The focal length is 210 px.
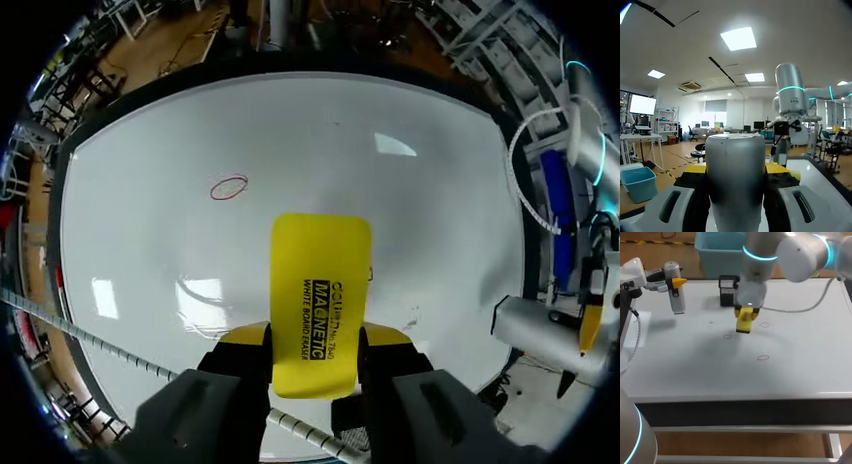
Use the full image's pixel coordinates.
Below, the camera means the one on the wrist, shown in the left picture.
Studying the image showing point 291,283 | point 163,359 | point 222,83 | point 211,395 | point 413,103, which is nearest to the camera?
point 211,395

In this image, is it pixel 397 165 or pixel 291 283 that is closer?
pixel 291 283

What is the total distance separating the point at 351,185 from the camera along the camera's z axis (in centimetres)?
20.5

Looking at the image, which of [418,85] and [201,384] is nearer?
[201,384]

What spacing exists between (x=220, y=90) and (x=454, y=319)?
1.420 ft

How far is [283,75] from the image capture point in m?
0.206

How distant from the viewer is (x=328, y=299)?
0.088 meters

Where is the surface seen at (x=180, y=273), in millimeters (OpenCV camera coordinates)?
(-136, 43, 181)

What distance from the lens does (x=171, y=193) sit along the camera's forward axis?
0.607ft

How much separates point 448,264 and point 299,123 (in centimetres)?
24.5

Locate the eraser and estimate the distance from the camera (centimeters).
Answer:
[321,280], 8.9 centimeters

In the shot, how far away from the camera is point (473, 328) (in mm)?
215

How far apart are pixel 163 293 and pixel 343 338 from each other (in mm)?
199

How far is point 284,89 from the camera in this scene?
0.205 metres

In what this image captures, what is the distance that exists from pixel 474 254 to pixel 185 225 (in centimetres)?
36.3

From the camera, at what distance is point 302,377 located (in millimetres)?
86

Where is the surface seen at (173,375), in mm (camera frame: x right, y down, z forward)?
(-175, 180, 168)

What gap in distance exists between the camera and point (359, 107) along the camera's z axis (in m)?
0.212
